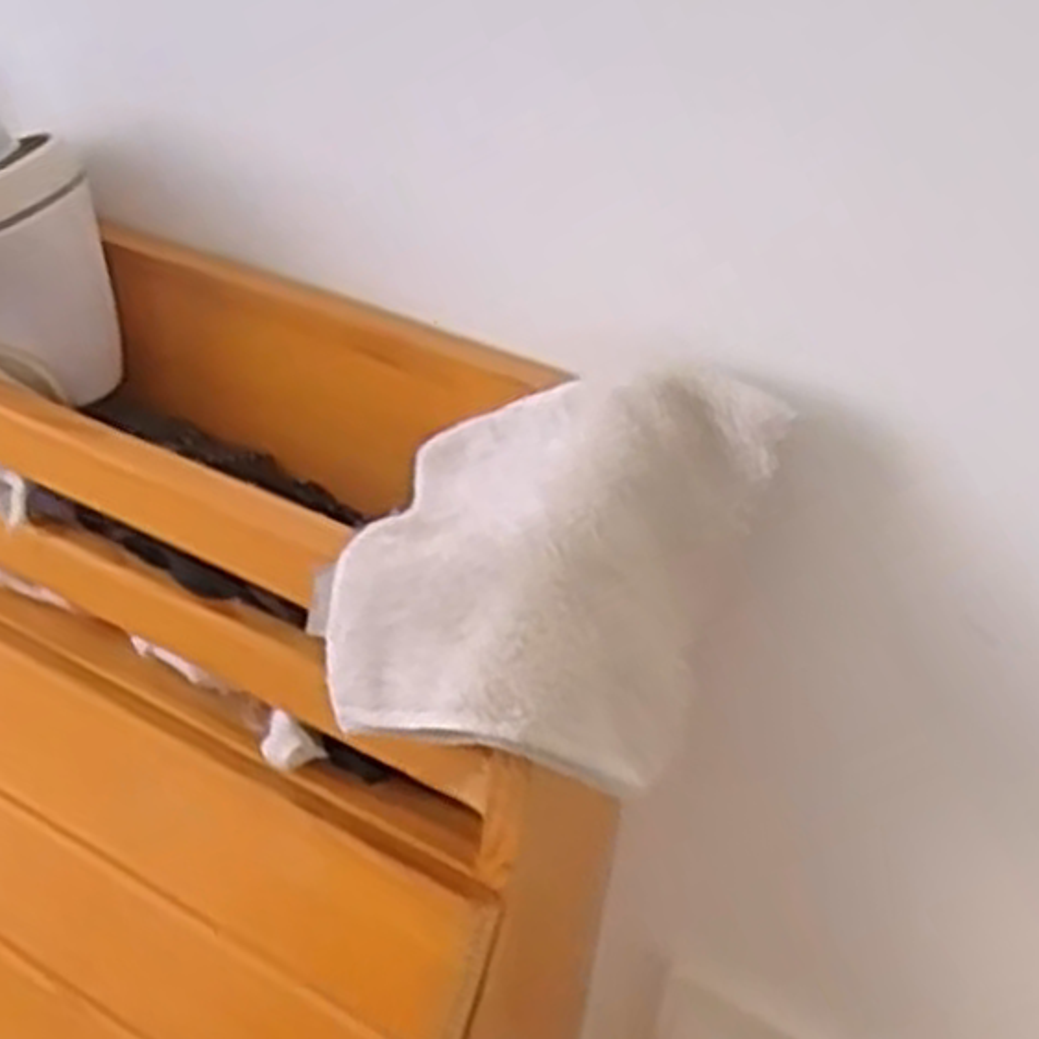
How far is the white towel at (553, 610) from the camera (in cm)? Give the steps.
Edges: (685, 368), (543, 767)
Actual span ≈ 13.9 cm
Span in the image = √((685 − 543)² + (767 − 368)²) = 424 px
Focal length ≈ 1420 px
Depth = focal length × actual span ÷ span in the image = 1420 × 13.9 ÷ 424 = 46.6 cm
